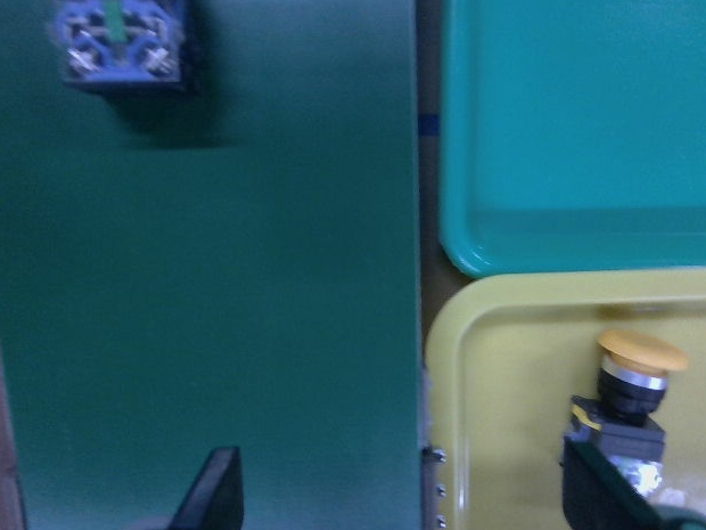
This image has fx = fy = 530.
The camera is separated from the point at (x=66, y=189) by 18.0 centimetres.
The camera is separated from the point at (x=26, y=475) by 19.5 centimetres.
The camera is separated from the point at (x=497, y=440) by 27.1 centimetres.
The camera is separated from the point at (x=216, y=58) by 17.5 centimetres.
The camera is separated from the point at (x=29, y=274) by 18.4 centimetres.
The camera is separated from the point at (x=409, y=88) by 17.7 centimetres.
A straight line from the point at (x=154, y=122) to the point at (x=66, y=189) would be 3.8 centimetres long.
